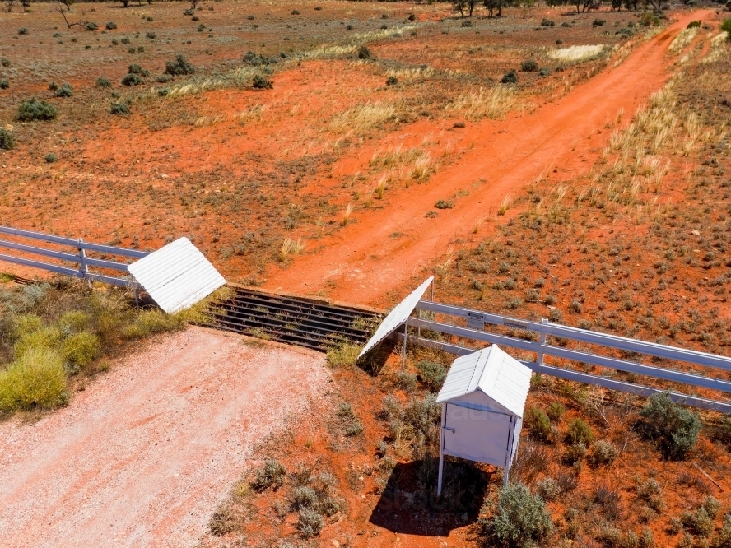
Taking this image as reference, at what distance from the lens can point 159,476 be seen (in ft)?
22.5

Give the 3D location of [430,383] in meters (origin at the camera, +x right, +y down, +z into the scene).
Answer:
(1.02, 1.71, 8.81)

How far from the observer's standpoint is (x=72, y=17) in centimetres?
6720

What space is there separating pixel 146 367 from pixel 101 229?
8.02 metres

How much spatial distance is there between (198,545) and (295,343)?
420 centimetres

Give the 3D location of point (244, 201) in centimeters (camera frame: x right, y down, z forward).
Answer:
(-380, -229, 1754)

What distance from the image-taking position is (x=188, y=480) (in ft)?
22.3

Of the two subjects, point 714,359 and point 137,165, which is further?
point 137,165

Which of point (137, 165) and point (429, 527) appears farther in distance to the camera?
point (137, 165)

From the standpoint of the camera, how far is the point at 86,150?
2286cm

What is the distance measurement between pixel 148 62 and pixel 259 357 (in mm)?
38845

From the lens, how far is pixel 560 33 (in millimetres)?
52454

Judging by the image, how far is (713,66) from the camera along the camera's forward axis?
34542 millimetres

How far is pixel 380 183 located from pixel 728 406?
12.1 metres

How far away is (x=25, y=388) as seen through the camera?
8131 millimetres

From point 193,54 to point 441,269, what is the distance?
39.1 m

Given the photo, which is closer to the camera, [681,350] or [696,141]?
[681,350]

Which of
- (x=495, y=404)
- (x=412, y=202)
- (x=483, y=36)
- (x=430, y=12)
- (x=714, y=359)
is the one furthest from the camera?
(x=430, y=12)

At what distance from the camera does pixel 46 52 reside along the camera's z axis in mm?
43832

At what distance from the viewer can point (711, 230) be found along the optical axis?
572 inches

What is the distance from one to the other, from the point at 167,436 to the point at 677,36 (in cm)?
5253

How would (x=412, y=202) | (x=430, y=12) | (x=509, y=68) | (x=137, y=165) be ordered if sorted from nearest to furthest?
(x=412, y=202) → (x=137, y=165) → (x=509, y=68) → (x=430, y=12)

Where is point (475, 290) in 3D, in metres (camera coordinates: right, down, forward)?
(2.37, 0.36, 12.13)
